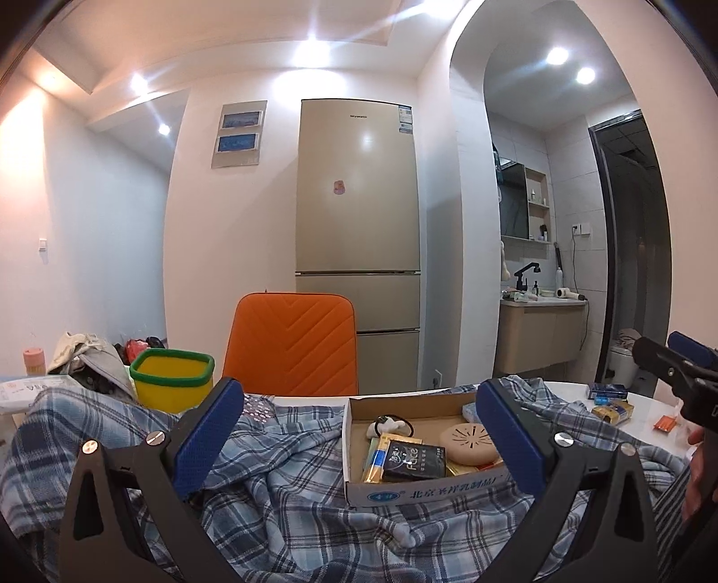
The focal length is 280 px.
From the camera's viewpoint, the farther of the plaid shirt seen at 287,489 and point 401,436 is point 401,436.
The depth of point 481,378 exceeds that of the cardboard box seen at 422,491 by forty-four inches.
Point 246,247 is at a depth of fifty-nine inches.
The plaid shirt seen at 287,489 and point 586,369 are eighty-five inches apart.
